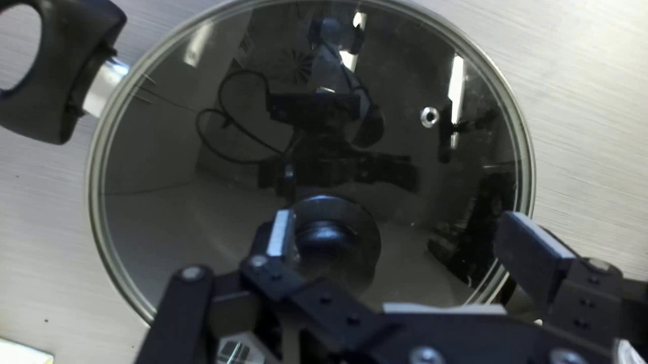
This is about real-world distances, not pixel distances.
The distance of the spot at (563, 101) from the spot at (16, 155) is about 17.9 in.
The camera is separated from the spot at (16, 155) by 11.8 in.
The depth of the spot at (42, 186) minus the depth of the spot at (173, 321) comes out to 8.6 in.
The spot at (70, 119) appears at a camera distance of 7.9 in.
